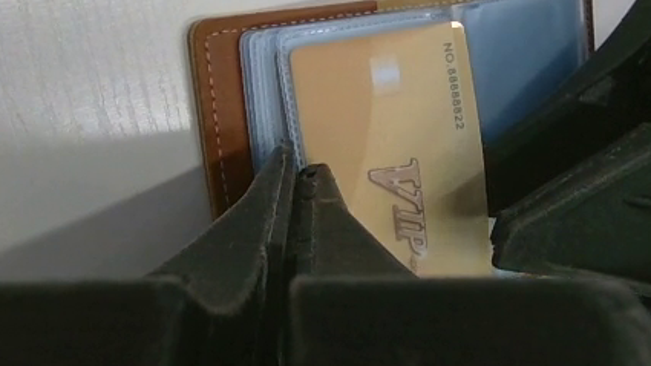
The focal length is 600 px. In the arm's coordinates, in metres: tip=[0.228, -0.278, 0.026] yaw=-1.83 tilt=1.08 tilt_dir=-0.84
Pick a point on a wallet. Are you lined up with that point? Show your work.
Wallet: at (529, 32)
Where the gripper would land if it went straight down: (271, 171)
Error right in the picture ≈ 0.081 m
Error up in the picture ≈ 0.039 m
Picture right, in the arm's axes = (cos(yaw), sin(yaw)) = (cos(-1.83), sin(-1.83)) = (-0.256, -0.967)
Picture up, in the arm's axes = (-sin(yaw), cos(yaw)) = (0.967, -0.256)
Move = error right × picture right + error up × picture up = 0.081 × (-0.256, -0.967) + 0.039 × (0.967, -0.256) = (0.017, -0.088) m
Goal = tip + move = (0.228, -0.278) + (0.017, -0.088) = (0.245, -0.366) m
Distance to move = √(0.017² + (-0.088)²) = 0.090 m
Lined up (within 0.02 m)? 0.090 ≥ 0.02, so no
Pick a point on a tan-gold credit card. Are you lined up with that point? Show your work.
Tan-gold credit card: at (388, 117)
Where the gripper would land if it went straight down: (271, 171)
Error right in the picture ≈ 0.024 m
Error up in the picture ≈ 0.014 m
Picture right, in the arm's axes = (cos(yaw), sin(yaw)) = (cos(-1.83), sin(-1.83)) = (-0.256, -0.967)
Picture up, in the arm's axes = (-sin(yaw), cos(yaw)) = (0.967, -0.256)
Move = error right × picture right + error up × picture up = 0.024 × (-0.256, -0.967) + 0.014 × (0.967, -0.256) = (0.007, -0.027) m
Goal = tip + move = (0.228, -0.278) + (0.007, -0.027) = (0.235, -0.305) m
Distance to move = √(0.007² + (-0.027)²) = 0.028 m
Lined up (within 0.02 m)? 0.028 ≥ 0.02, so no
